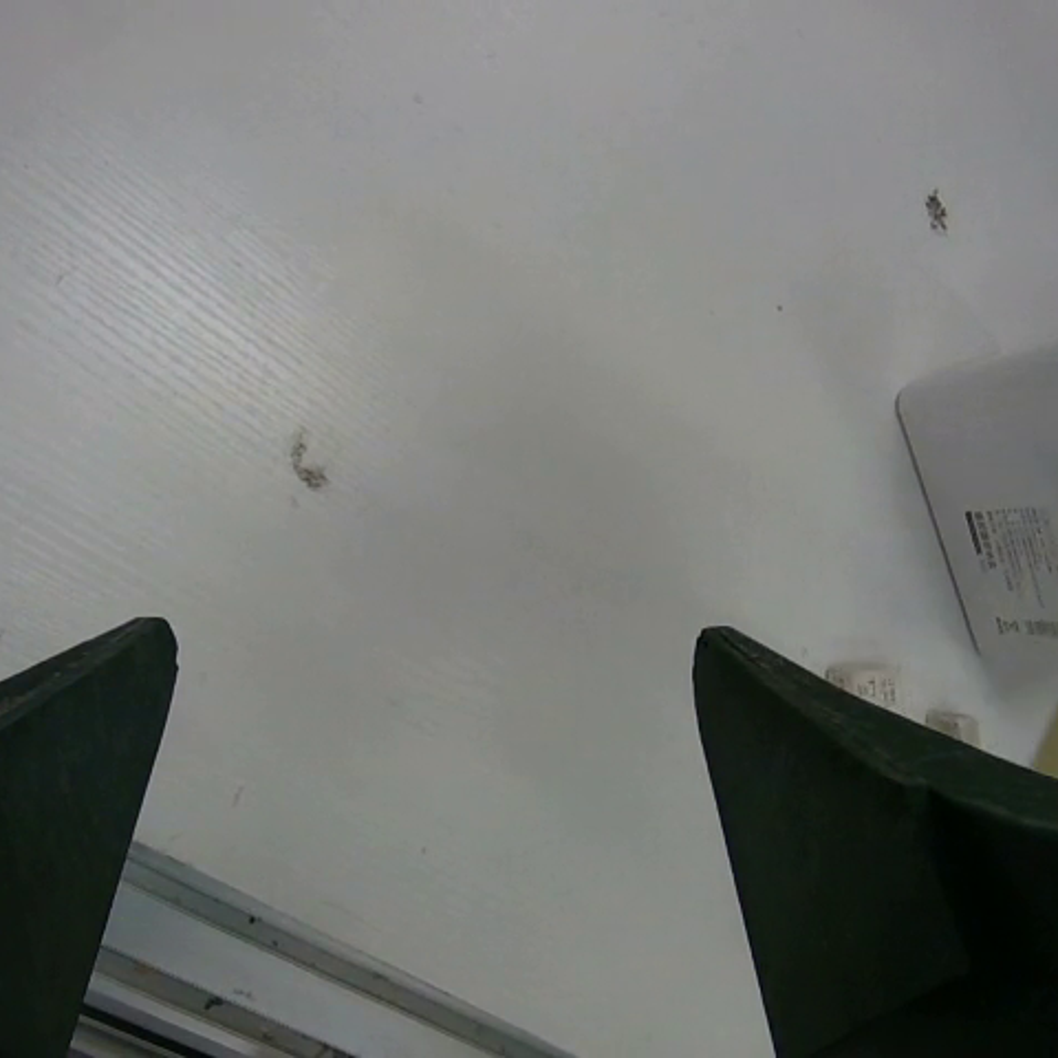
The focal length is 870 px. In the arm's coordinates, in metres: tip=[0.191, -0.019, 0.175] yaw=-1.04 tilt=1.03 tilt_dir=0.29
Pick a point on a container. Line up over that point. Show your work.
Container: at (1043, 486)
Where the gripper would land: (274, 635)
Error right in the picture ~ 0.311 m
Error up in the picture ~ 0.063 m
Picture right, in the arm's axes = (cos(yaw), sin(yaw)) = (cos(-1.04), sin(-1.04)) = (0.506, -0.862)
Picture up, in the arm's axes = (-sin(yaw), cos(yaw)) = (0.862, 0.506)
Move = error right * picture right + error up * picture up = 0.311 * (0.506, -0.862) + 0.063 * (0.862, 0.506) = (0.212, -0.236) m
New position = tip + move = (0.191, -0.019) + (0.212, -0.236) = (0.403, -0.255) m
Length of the move = sqrt(0.212**2 + (-0.236)**2) = 0.317 m
Already lined up (within 0.02 m)? 0.317 >= 0.02, so no
